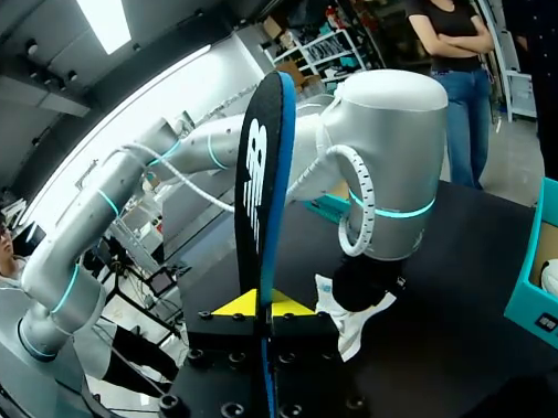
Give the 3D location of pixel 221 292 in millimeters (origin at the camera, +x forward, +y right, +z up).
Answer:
(807, -211, -314)

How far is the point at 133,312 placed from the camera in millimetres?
2486

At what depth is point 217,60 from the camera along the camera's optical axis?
158.07 inches

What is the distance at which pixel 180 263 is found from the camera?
1.215 meters

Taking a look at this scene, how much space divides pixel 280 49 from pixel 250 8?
45.82 inches

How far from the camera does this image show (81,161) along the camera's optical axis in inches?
132.62

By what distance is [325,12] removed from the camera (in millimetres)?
2351

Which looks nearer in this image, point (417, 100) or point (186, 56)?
point (417, 100)

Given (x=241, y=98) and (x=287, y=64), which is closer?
(x=287, y=64)

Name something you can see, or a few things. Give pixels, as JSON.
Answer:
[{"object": "insole", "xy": [261, 188]}]

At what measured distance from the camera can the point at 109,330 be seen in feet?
2.930

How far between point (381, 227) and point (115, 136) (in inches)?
195.03

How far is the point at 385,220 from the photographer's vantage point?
20.8 cm

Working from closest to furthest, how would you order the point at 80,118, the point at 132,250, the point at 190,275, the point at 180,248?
the point at 190,275 < the point at 180,248 < the point at 132,250 < the point at 80,118

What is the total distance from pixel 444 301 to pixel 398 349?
0.145 metres

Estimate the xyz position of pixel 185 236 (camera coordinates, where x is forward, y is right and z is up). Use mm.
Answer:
(1377, -591, -177)

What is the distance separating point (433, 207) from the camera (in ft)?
1.920

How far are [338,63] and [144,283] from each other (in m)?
4.096
